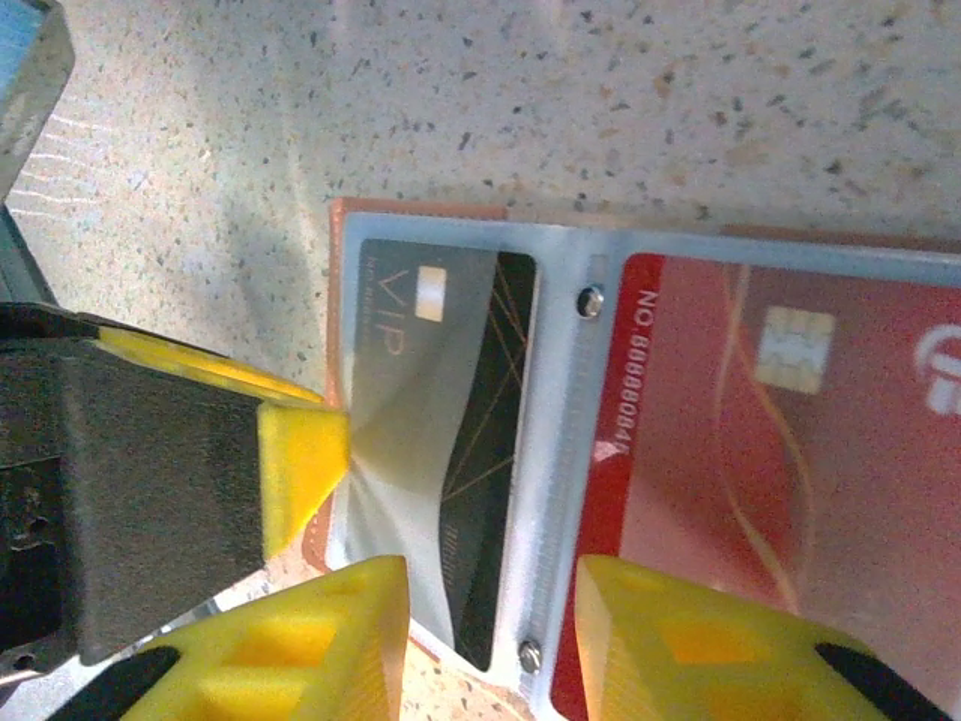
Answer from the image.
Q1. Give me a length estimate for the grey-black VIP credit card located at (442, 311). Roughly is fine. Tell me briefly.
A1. Looks like 9 centimeters.

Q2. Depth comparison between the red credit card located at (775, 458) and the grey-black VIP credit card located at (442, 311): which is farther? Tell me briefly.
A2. The grey-black VIP credit card is more distant.

